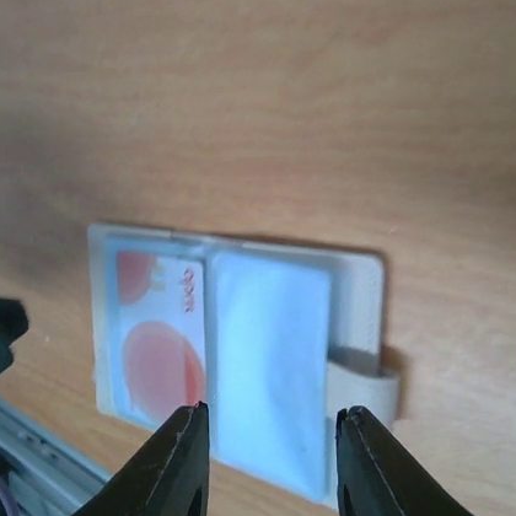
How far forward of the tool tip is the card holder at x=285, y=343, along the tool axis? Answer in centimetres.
8.2
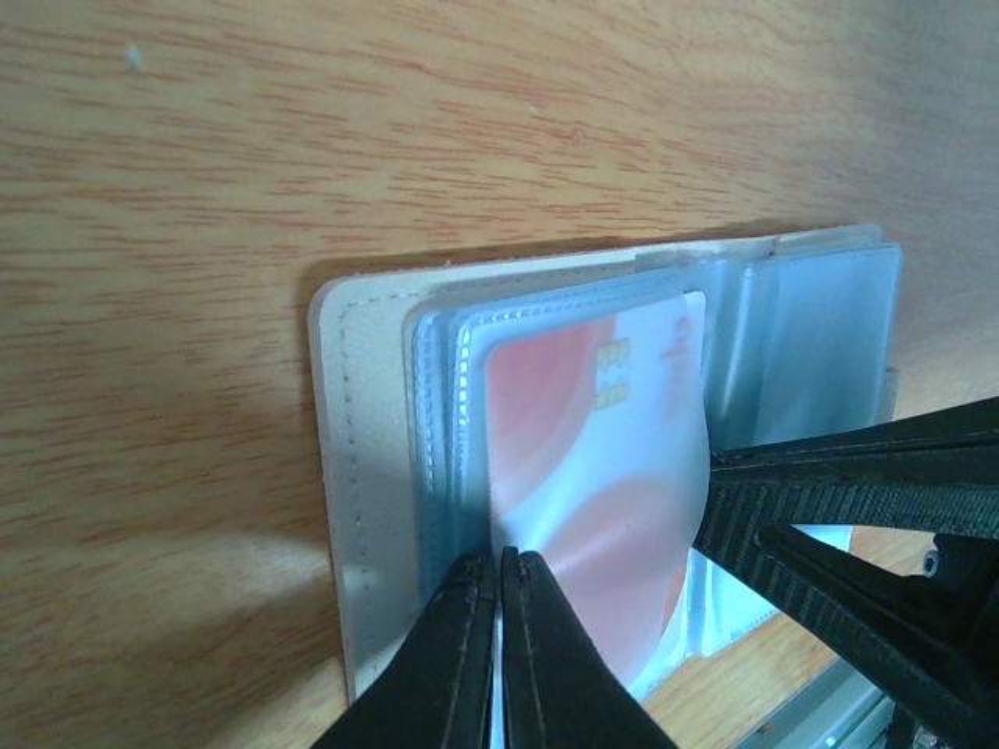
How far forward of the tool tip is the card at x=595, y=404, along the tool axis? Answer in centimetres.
1.7
